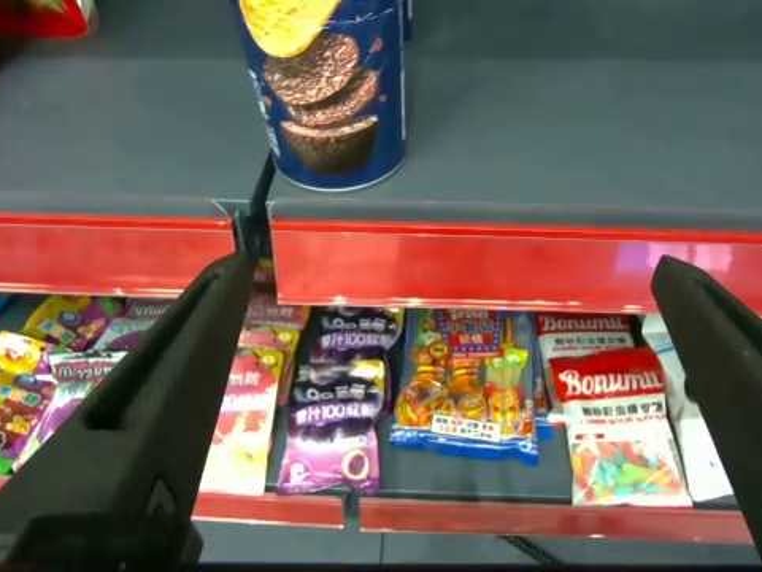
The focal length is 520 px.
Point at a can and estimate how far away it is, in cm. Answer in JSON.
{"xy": [324, 45], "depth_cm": 19.3}
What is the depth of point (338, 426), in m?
0.58
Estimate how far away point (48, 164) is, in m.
0.26
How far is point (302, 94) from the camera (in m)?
0.21
